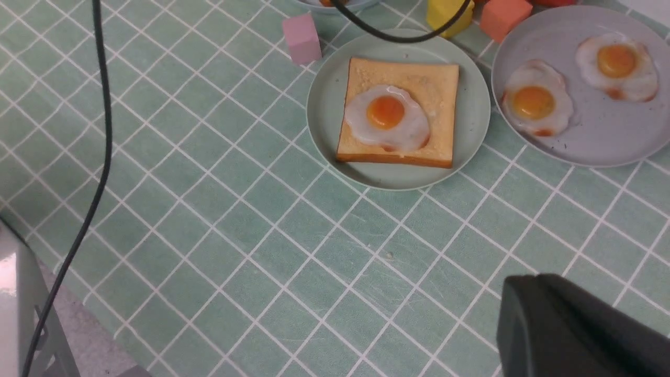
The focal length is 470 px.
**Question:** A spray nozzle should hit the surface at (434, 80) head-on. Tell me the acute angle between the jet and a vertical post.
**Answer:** roughly 1°

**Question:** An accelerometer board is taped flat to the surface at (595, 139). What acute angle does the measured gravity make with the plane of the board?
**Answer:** roughly 89°

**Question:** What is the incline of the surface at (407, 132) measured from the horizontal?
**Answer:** roughly 4°

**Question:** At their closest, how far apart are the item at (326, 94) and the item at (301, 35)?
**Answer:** roughly 0.6 inches

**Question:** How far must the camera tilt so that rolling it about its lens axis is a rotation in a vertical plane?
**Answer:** roughly 68°

